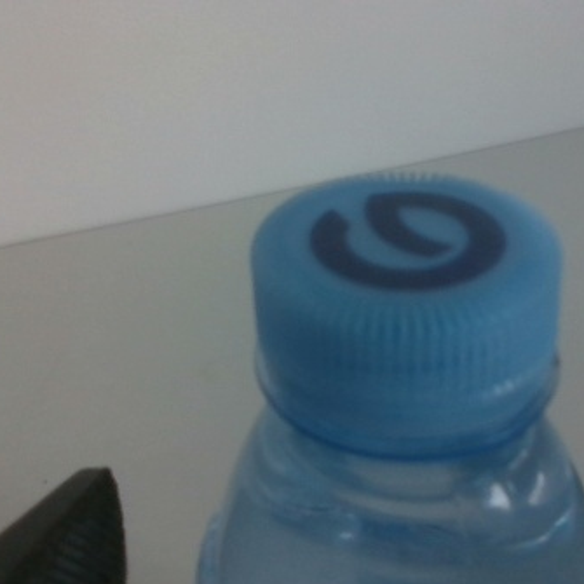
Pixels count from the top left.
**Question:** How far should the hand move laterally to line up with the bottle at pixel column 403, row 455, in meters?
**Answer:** Right 0.019 m.

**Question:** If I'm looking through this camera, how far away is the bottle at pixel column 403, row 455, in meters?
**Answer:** Approximately 0.283 m.

